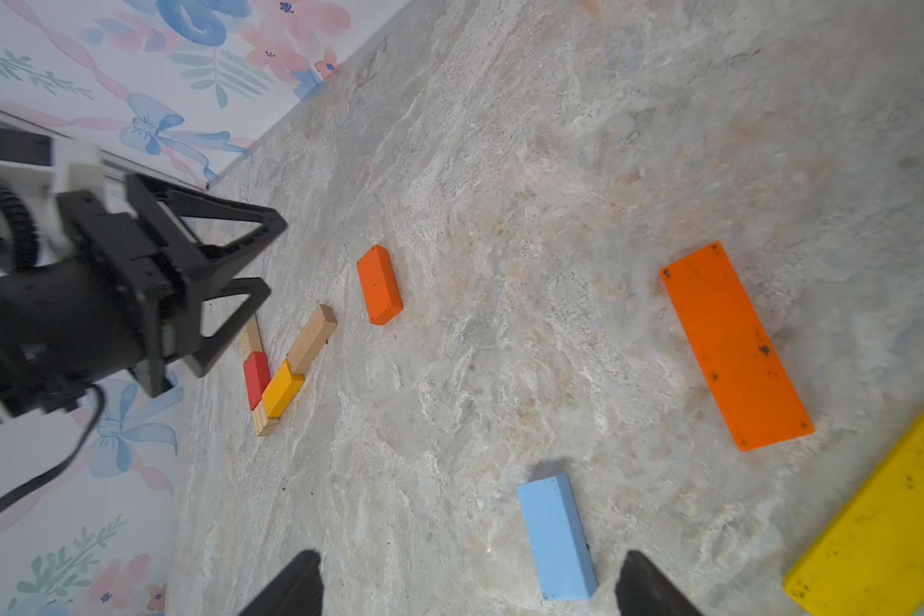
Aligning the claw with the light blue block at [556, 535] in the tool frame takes 4.5 cm to the right and 10.0 cm down.
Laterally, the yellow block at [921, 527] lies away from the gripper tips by 16.2 cm to the right.
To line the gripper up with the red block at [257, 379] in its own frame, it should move 25.2 cm to the left and 14.3 cm down.
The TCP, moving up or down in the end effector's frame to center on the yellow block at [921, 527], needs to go 2.9 cm down.
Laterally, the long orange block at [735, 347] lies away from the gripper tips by 12.1 cm to the right.
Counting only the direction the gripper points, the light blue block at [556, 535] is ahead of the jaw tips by 9.3 cm.
